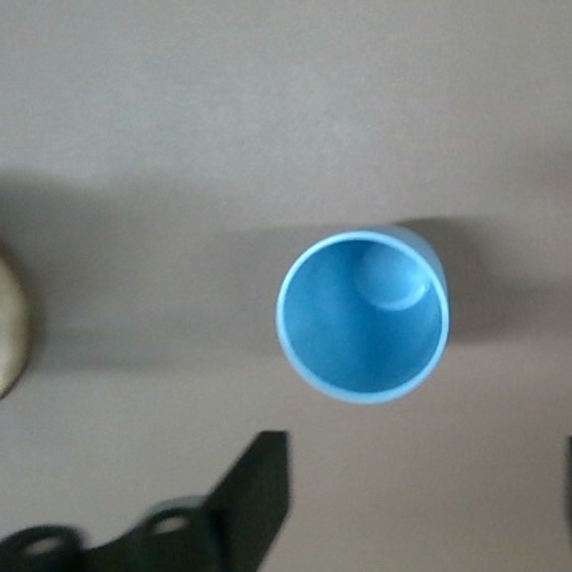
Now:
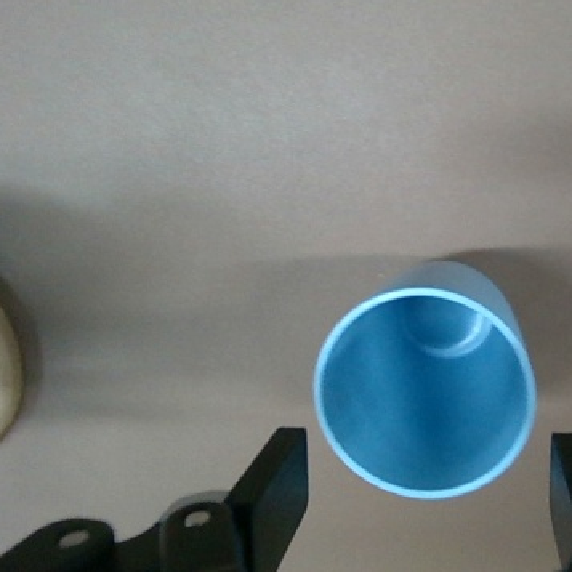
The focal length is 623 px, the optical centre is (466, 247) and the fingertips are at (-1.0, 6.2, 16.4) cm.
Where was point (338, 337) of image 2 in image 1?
[294, 273]
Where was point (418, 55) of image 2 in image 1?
[367, 58]
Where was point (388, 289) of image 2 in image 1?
[334, 237]
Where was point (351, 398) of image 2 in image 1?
[304, 317]
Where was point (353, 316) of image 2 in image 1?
[305, 256]
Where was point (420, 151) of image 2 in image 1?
[368, 137]
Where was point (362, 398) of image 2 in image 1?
[313, 316]
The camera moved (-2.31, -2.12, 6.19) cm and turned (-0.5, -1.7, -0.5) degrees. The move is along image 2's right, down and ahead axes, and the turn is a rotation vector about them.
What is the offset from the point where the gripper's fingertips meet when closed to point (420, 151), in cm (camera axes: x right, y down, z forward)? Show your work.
In image 1: (368, 137)
Lens distortion: small
Corrected for the turn = (368, 137) rotated by (0.5, 1.7, 0.5) degrees = (388, 131)
Disparity in x = 388 - 420 = -32 px
Pixels from centre = 388 - 466 = -78 px
Depth = (focal length * move right - pixels from centre * move ahead) / disparity = (623 * (-2.31) - (-78) * 6.19) / (-32) = (-1439.13 - (-482.82)) / (-32) = -956.31 / (-32) = 29.9 cm
Right of the camera = (x - centre x) * depth / focal length = (420 - 466) * 29.9 / 623 = -2.2 cm
Down from the camera = (y - centre y) * depth / focal length = (151 - 247) * 29.9 / 623 = -4.6 cm
From the fingertips = (right, down, depth) - fingertips = (-2.2, -4.6, 29.9) - (-1.0, 6.2, 16.4) = (-1.2, -10.8, 13.5) cm
Would the fingertips close on that exact spot? no
